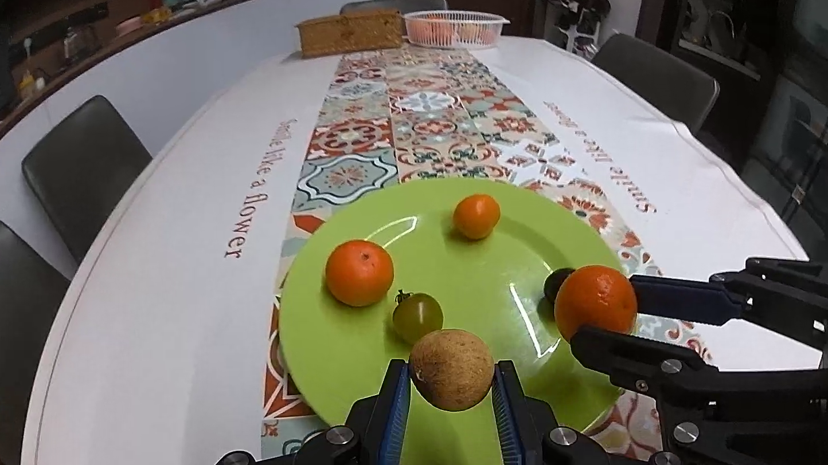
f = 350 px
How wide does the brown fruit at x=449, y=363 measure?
Approx. 1.1in.
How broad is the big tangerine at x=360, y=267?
Approx. 1.6in.
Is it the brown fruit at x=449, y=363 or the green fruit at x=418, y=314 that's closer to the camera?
The brown fruit.
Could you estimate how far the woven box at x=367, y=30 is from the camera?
Approx. 26.4in.
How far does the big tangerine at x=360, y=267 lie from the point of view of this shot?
Approx. 7.7in.
